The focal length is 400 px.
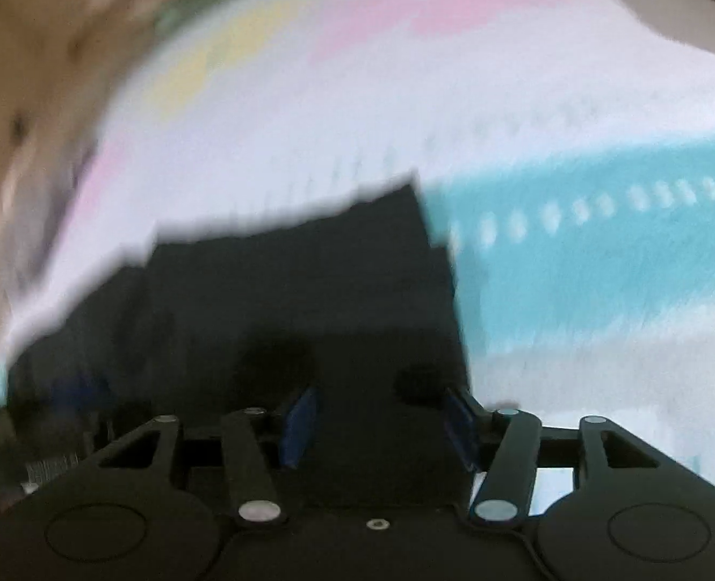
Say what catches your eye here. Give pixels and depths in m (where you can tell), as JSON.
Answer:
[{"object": "pants", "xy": [322, 282], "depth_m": 0.244}, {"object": "teal band", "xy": [644, 250]}]

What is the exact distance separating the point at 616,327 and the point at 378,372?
0.407 feet

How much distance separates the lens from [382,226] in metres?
0.244

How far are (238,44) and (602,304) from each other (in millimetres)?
604

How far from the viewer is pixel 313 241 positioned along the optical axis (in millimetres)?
261

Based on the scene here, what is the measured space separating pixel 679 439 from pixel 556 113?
0.217 m

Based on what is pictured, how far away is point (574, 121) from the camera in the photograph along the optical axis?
22.5cm

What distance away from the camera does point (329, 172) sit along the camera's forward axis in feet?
0.982

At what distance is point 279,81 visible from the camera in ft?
1.321

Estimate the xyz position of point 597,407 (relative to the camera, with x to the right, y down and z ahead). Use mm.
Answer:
(110, 54, 158)

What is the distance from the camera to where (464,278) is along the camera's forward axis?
0.705 ft

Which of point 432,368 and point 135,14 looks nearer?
point 432,368

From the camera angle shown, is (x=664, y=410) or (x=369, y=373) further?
(x=369, y=373)

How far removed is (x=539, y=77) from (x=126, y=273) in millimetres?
410

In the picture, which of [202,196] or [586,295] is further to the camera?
[202,196]

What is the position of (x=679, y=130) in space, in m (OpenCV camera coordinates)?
(0.210, -0.108, 0.187)

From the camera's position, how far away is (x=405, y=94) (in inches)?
11.87

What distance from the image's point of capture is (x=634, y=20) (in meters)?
0.235
